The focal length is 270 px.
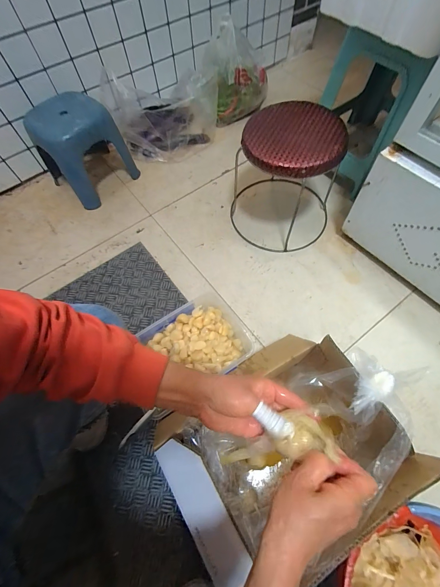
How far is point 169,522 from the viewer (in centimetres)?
62.7

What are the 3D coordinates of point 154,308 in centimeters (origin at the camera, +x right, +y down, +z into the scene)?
(-20.7, 4.7, 86.1)

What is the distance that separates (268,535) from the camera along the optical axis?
0.237 meters

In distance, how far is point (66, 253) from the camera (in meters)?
0.960

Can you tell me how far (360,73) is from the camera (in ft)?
3.873

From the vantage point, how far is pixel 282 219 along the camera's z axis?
1.014 m

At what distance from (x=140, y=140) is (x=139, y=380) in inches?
41.84

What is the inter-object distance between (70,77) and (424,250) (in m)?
1.236

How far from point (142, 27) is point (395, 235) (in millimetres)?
1094

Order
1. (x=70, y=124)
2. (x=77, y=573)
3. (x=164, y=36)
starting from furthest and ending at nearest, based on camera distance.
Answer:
(x=164, y=36) > (x=70, y=124) > (x=77, y=573)

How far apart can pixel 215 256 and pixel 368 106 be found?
0.957 m

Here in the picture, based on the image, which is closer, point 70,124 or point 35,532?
point 35,532

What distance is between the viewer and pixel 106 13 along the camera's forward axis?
2.800ft

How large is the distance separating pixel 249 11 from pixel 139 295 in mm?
1257

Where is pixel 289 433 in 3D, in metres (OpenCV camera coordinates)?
(0.074, 0.150, 0.291)

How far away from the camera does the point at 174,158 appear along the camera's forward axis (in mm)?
1129

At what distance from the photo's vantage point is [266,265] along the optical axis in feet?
3.020

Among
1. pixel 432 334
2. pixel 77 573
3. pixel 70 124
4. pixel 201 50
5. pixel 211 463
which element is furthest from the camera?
pixel 201 50

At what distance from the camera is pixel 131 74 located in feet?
3.423

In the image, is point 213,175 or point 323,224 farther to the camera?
point 213,175

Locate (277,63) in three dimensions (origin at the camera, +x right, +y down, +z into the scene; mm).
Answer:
(309, -1228, 1455)

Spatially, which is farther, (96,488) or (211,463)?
(96,488)

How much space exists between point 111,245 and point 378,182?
0.855 m
